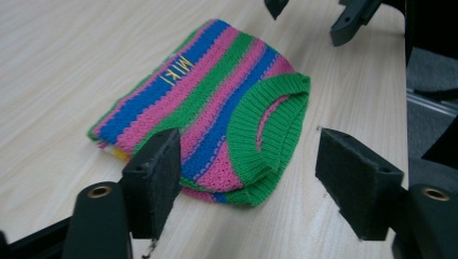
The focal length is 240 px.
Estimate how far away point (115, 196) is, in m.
0.064
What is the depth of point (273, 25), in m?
0.292
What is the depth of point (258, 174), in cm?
16.0
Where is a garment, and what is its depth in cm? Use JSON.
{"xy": [216, 113], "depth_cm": 18.8}
